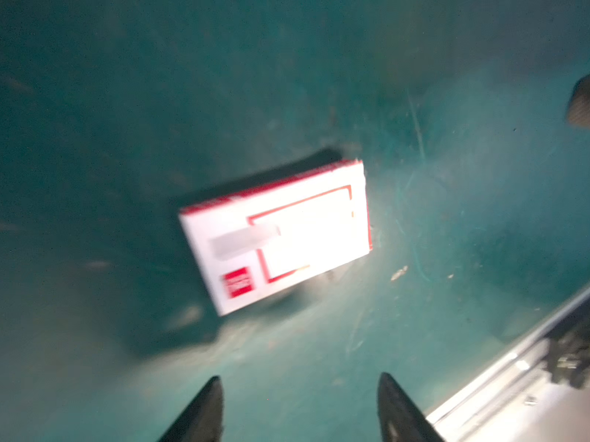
**Question:** How far does the point at pixel (276, 237) lie from the point of view of this shot? Reply in plain English.
**Answer:** Approximately 9.5 cm.

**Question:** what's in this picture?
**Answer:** a small white and red box lies on a scuffed dark green surface, with dark gripper tips at the bottom edge and a metallic edge in the lower right corner.

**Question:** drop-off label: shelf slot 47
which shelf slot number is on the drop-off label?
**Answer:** the label says shelf slot 47.

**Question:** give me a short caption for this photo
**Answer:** small box on a worn green surface

**Question:** Depth reading at pixel (281, 166)? Reply in plain English.
**Answer:** Estimated at 10.4 cm.

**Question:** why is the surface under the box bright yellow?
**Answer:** it's not yellow, the surface is dark green.

**Question:** Say which is more distant from the camera: pixel (172, 337) or pixel (479, 421). Reply in plain English.
**Answer:** I'd go with pixel (479, 421).

